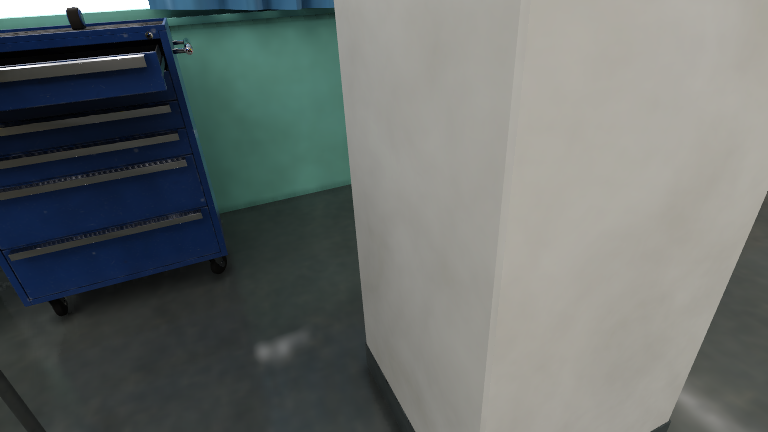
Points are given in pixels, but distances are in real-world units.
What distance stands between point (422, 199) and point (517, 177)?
0.22m

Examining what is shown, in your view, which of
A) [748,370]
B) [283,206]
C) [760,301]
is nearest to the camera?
[748,370]

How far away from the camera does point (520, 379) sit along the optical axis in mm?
647

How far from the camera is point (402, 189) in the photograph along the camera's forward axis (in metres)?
0.73

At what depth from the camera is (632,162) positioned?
20.92 inches

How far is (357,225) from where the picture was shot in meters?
1.05

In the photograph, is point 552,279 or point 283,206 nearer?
point 552,279

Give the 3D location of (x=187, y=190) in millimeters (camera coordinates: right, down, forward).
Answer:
(-707, -92, 1516)

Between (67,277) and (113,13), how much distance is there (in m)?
1.08

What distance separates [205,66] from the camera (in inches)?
76.97

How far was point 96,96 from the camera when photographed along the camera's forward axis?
99.1cm

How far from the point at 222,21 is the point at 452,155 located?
1.75m

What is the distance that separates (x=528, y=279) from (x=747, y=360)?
47.61 inches

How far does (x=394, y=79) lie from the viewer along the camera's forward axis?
657mm

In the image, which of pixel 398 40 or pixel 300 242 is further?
pixel 300 242

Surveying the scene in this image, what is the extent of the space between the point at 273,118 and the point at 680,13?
1964mm

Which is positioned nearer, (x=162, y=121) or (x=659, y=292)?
(x=659, y=292)

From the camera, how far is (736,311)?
57.01 inches

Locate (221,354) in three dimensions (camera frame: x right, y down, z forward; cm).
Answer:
(-53.7, 45.8, 139.4)

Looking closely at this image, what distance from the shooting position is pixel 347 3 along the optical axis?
0.76m

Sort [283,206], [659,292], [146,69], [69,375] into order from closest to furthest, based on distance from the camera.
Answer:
[659,292] → [146,69] → [69,375] → [283,206]

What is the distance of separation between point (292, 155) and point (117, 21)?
3.167 feet

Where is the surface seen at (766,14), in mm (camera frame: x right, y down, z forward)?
(467, -246, 514)
